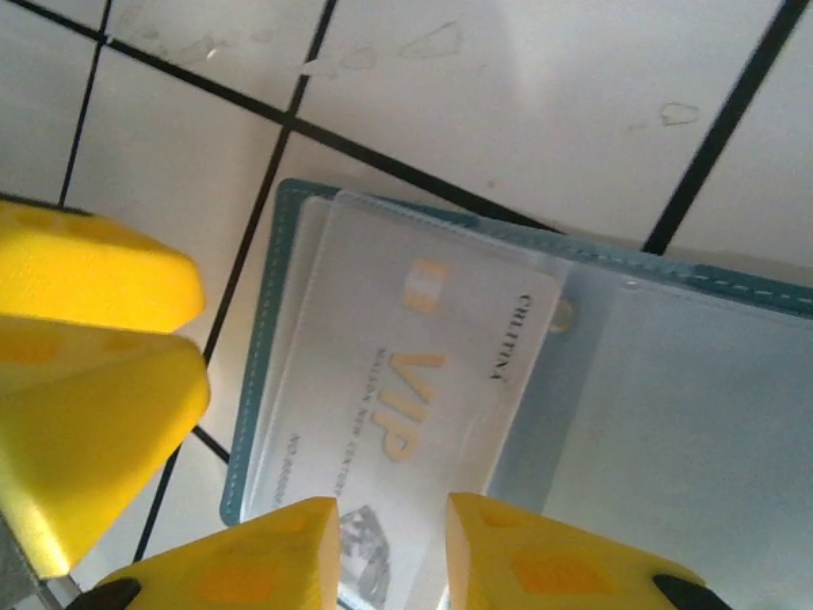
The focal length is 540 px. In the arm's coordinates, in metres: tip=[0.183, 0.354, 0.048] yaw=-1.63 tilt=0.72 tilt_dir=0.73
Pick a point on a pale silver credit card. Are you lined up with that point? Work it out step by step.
Pale silver credit card: at (426, 313)
Going straight down, the gripper lands at: (453, 486)
Offset right in the picture ≈ -0.005 m
Offset up in the picture ≈ 0.037 m
Picture right, in the arm's axes = (cos(yaw), sin(yaw)) = (cos(-1.63), sin(-1.63)) = (-0.059, -0.998)
Picture up, in the arm's axes = (-sin(yaw), cos(yaw)) = (0.998, -0.059)
Move = offset right × picture right + offset up × picture up = -0.005 × (-0.059, -0.998) + 0.037 × (0.998, -0.059) = (0.037, 0.003) m
New position = tip + move = (0.183, 0.354) + (0.037, 0.003) = (0.220, 0.357) m
Length of the move = √(0.037² + 0.003²) = 0.037 m
Lined up (within 0.02 m)? 0.037 ≥ 0.02, so no
